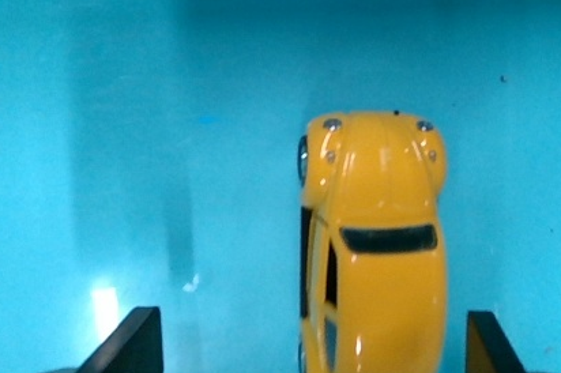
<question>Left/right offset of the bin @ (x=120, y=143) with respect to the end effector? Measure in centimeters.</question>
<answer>Left 8 centimeters</answer>
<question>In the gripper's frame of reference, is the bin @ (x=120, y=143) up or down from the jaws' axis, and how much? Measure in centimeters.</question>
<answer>Up 5 centimeters</answer>
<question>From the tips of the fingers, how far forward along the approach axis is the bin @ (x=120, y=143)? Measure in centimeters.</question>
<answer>Around 4 centimeters</answer>
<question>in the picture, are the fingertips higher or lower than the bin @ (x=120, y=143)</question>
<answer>Lower</answer>
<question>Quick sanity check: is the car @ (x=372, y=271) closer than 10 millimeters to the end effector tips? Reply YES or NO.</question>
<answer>NO</answer>
